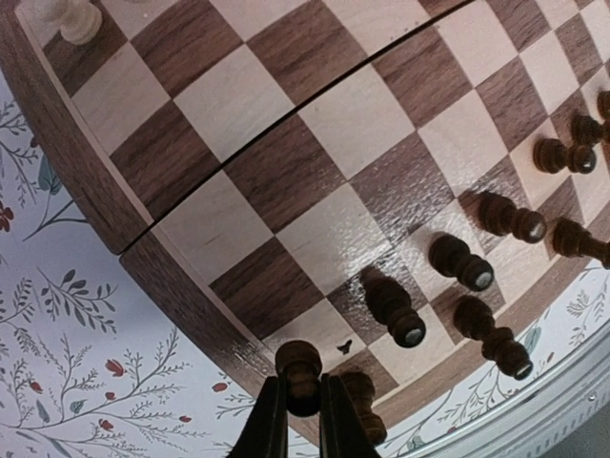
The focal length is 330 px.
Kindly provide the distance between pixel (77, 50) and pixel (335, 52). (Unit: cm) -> about 10 centimeters
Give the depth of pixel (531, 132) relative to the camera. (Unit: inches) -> about 4 inches
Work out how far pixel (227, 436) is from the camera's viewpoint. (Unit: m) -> about 0.16 meters
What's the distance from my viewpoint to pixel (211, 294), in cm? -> about 11 centimeters
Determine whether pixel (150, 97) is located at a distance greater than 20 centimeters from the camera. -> no
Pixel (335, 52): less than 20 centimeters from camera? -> yes
